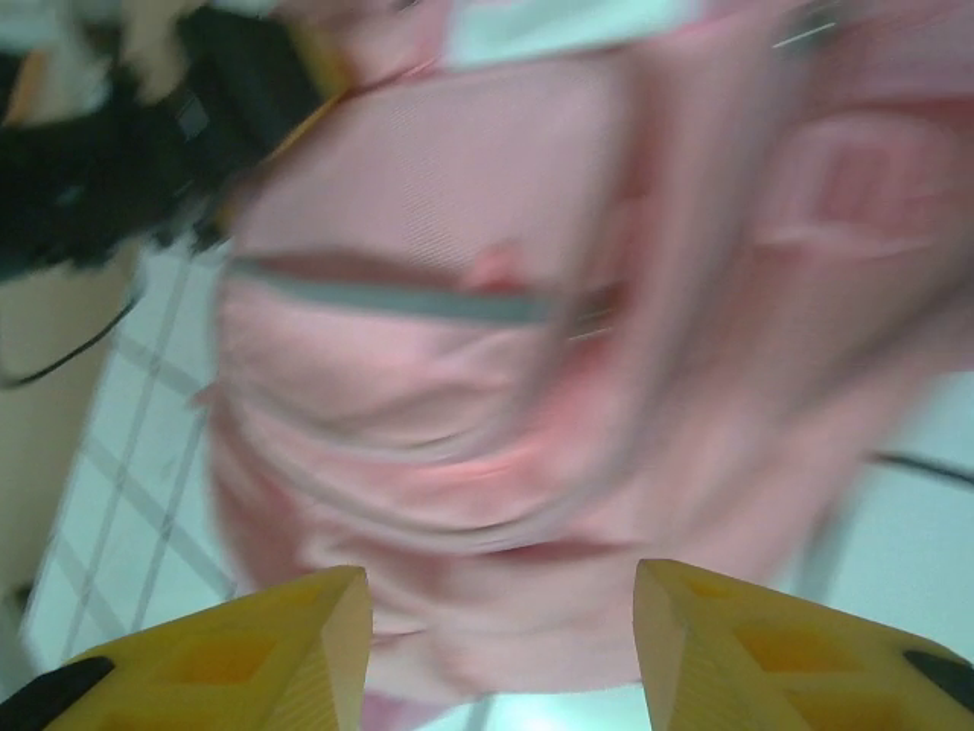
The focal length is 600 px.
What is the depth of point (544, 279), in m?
0.187
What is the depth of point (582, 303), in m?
0.181
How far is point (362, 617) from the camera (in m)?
0.090
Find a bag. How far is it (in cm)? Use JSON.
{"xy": [589, 297], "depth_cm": 18.1}
